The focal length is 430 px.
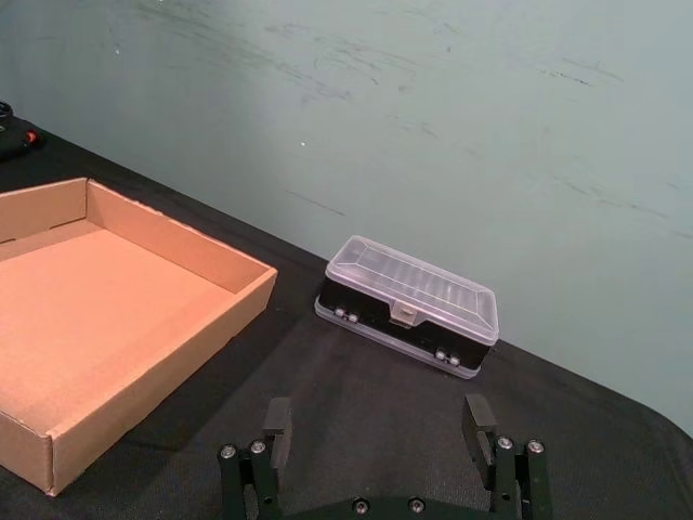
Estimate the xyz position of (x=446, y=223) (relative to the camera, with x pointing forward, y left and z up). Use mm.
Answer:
(689, -163, 60)

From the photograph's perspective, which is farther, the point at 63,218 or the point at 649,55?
the point at 649,55

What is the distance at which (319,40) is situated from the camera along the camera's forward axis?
0.65 meters

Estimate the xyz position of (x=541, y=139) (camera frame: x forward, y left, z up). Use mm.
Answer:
(599, -277, 172)

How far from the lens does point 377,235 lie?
2.418 feet

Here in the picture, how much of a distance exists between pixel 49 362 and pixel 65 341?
0.062ft

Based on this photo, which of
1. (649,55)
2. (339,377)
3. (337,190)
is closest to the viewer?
(339,377)

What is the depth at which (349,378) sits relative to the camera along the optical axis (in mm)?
324

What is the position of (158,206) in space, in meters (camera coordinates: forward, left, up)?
(0.457, 0.201, 0.059)

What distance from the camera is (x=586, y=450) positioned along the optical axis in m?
0.34

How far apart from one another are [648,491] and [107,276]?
448 millimetres

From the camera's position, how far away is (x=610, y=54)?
0.54m

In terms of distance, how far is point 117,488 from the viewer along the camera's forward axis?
0.20m

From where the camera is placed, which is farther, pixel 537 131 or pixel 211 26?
pixel 211 26

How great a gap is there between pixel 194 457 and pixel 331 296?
173 mm

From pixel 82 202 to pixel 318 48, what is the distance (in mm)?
437

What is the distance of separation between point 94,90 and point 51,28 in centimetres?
13.6

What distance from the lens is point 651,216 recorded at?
1.923ft

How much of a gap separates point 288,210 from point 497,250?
367 millimetres

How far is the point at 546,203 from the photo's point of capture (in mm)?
627

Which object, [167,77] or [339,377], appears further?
[167,77]

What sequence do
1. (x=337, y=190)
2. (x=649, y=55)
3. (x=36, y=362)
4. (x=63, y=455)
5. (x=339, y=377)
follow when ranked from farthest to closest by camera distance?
(x=337, y=190) > (x=649, y=55) > (x=339, y=377) > (x=36, y=362) > (x=63, y=455)

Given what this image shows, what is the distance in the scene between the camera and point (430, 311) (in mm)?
350
